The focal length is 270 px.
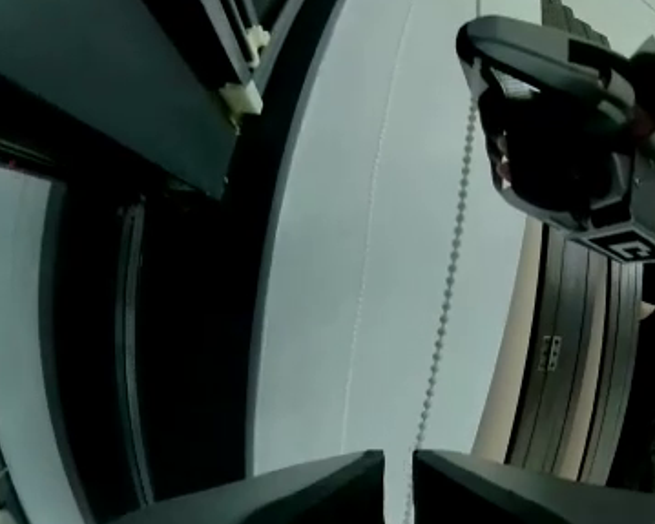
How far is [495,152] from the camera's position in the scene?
0.162 m

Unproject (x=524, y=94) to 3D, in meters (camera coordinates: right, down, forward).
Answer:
(0.113, -0.112, 0.136)

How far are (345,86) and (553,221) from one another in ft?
0.742

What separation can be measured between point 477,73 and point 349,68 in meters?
0.157

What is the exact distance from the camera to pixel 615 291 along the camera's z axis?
1.196 feet

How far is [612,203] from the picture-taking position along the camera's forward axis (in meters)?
0.107

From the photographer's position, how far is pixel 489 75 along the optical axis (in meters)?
0.141

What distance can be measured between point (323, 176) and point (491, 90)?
5.94 inches

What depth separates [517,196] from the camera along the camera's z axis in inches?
5.90

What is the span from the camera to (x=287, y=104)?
23.5 cm

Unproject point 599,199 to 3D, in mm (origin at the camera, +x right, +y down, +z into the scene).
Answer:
(153, -46, 114)

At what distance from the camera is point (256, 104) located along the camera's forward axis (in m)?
0.212

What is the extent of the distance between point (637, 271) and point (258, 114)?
2.453 feet

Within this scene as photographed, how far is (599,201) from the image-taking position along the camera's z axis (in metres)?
0.114

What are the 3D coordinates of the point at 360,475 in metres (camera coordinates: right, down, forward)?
(0.007, 0.064, 0.067)

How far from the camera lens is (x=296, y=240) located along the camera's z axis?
24.6 centimetres
